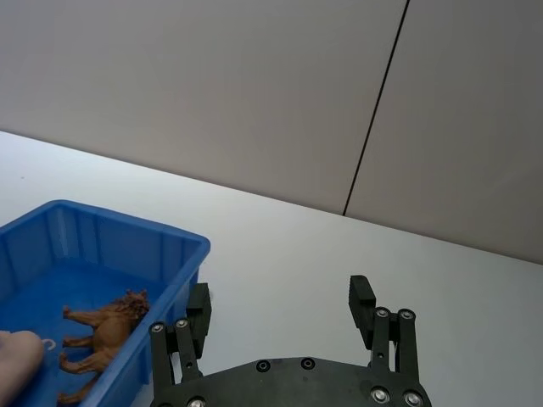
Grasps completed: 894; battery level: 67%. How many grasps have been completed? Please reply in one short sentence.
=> A total of 894 grasps have been completed.
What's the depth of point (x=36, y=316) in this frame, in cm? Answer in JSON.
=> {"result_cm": 29.9}
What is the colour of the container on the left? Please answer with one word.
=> Blue
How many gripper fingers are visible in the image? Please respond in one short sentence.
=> Two gripper fingers are visible.
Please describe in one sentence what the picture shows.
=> The picture shows a dark robotic gripper above a white tabletop, beside a container holding a toy animal figure and a partly visible pale pink object, with a plain panelled wall behind.
